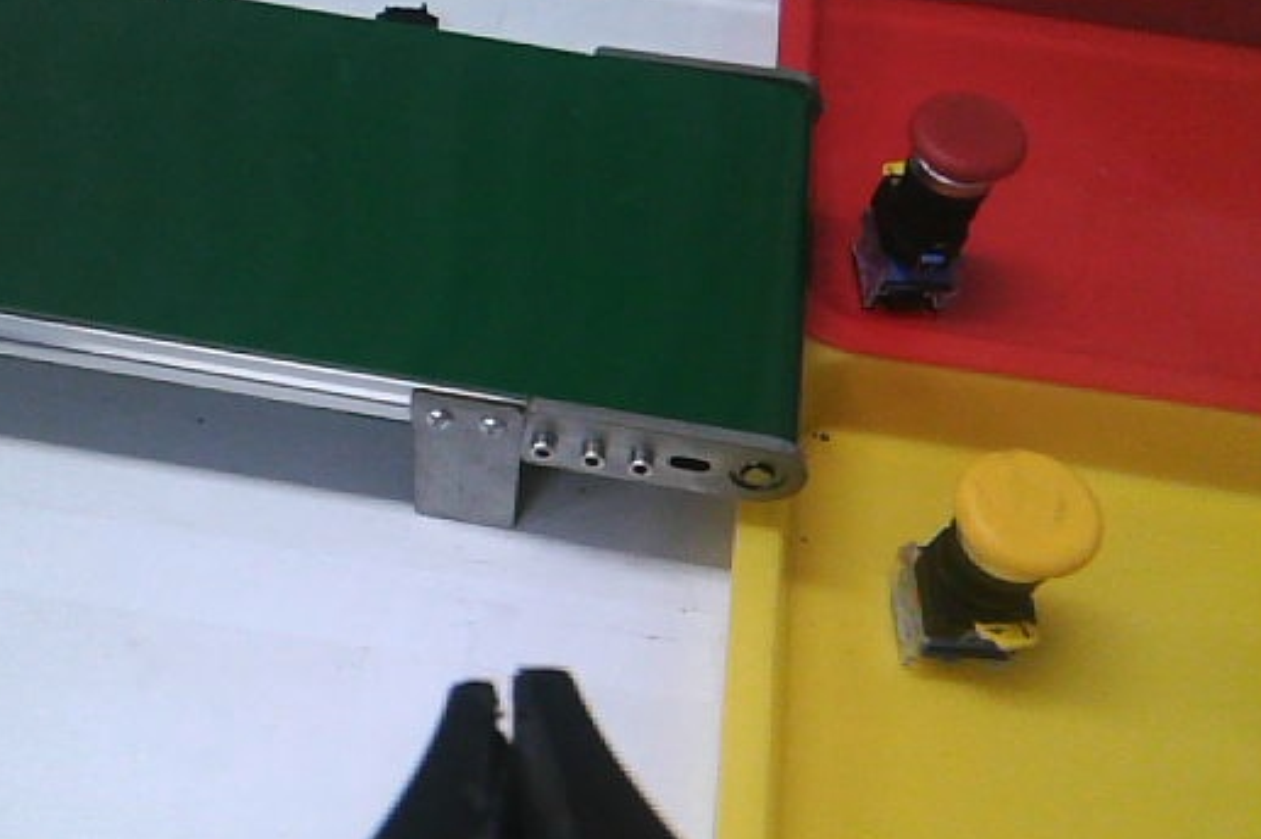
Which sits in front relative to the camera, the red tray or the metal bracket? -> I'd say the metal bracket.
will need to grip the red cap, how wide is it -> I'd estimate 3.6 cm.
